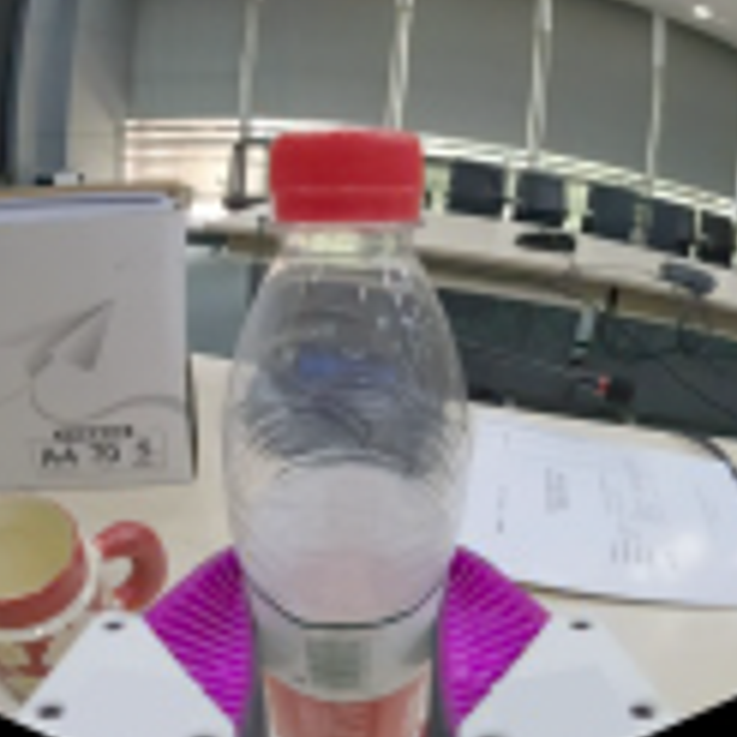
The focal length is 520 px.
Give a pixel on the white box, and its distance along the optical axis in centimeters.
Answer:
[8,338], 28.7 centimeters

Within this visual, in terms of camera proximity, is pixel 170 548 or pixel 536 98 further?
pixel 536 98

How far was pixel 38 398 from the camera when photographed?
12.32 inches

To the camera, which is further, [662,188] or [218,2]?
[662,188]

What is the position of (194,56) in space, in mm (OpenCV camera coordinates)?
(-1578, -2831, 3977)

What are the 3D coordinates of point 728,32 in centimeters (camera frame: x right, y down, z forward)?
(359.0, -318.9, 331.1)

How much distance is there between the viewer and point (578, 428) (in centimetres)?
52.3

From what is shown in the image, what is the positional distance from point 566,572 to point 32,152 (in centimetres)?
457.3

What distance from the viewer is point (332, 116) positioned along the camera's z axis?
422.2 centimetres

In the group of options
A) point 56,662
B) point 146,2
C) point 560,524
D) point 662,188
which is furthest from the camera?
point 662,188

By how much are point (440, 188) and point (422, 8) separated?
170.9cm

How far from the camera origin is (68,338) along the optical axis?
0.306 meters

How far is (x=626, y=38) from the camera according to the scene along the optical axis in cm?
378.3

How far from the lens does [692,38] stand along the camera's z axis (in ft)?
12.048

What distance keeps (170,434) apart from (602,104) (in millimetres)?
5050

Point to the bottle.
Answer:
[350, 452]

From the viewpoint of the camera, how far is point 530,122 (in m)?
4.204

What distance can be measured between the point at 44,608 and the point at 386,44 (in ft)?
15.694

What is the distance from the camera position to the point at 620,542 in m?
0.361
